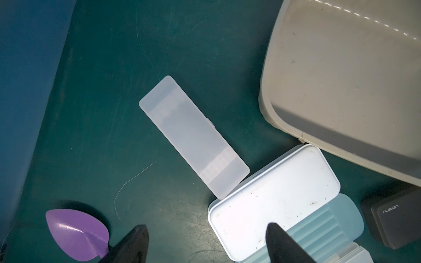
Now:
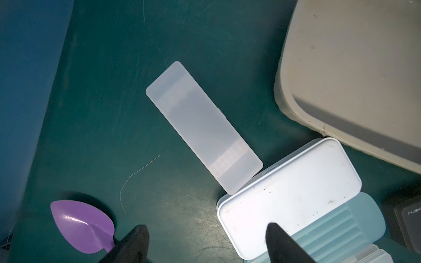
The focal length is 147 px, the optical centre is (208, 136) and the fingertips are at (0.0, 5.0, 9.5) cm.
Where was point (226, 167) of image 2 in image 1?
[215, 173]
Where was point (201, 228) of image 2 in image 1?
[193, 232]
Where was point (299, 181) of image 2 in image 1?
[283, 185]
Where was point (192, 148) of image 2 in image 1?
[184, 156]
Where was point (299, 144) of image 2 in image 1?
[284, 150]
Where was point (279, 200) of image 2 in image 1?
[265, 203]
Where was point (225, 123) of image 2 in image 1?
[214, 132]
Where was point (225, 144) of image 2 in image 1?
[214, 152]
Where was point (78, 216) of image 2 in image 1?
[73, 224]
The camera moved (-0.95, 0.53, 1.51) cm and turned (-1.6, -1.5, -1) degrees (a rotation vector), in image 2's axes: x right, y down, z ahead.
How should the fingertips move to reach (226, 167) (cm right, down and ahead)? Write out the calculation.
Same point in image 1: (215, 173)
Lens distortion: small
Without the rotation = (215, 173) rotated by (1.6, 1.5, 1) degrees = (218, 169)
Parallax in x = 218 - 226 = -8 px, too small to triangulate
Depth by eye ≈ 21.2 cm
Right of the camera ≈ 2.6 cm
Down from the camera ≈ 4.2 cm
Offset = (right, down, depth) - fingertips = (2.6, 4.2, 21.2) - (0.0, 5.0, 9.5) = (2.6, -0.8, 11.7) cm
Is that point where the fingertips would close? no
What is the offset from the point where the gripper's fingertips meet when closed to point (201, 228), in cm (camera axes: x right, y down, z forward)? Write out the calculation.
Same point in image 1: (193, 232)
Lens distortion: small
Without the rotation = (193, 232) rotated by (1.6, 1.5, 1) degrees = (196, 226)
Parallax in x = 196 - 201 = -5 px, too small to triangulate
Depth by eye ≈ 23.2 cm
Right of the camera ≈ -1.1 cm
Down from the camera ≈ 13.5 cm
Offset = (right, down, depth) - fingertips = (-1.1, 13.5, 23.2) - (0.0, 5.0, 9.5) = (-1.1, 8.5, 13.7) cm
Is that point where the fingertips would close? no
